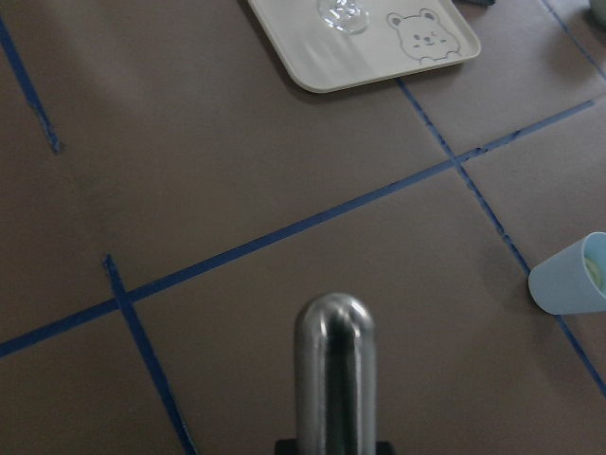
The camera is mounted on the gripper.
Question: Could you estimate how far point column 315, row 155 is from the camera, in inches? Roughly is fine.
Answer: 19 inches

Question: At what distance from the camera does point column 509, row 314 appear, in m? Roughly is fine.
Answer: 0.47 meters

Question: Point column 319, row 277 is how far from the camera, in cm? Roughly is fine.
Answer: 42 centimeters

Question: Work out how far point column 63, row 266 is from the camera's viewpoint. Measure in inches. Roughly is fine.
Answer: 14 inches

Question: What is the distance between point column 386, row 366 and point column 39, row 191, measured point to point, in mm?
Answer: 340 millimeters

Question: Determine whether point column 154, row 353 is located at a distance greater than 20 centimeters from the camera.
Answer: yep

